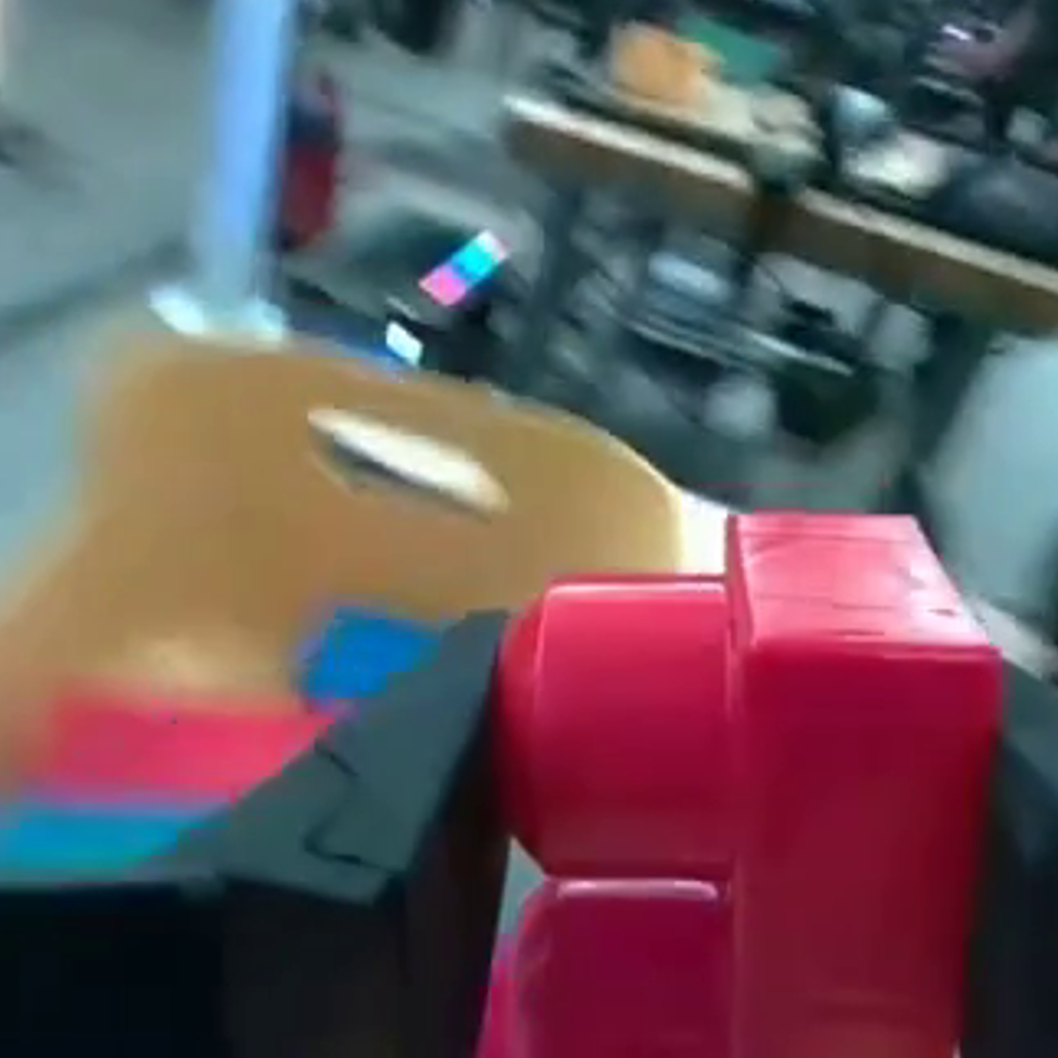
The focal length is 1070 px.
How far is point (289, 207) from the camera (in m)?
2.83
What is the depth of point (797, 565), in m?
0.09
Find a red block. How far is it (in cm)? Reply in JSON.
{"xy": [751, 715], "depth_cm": 7.8}
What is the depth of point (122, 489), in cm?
31.9
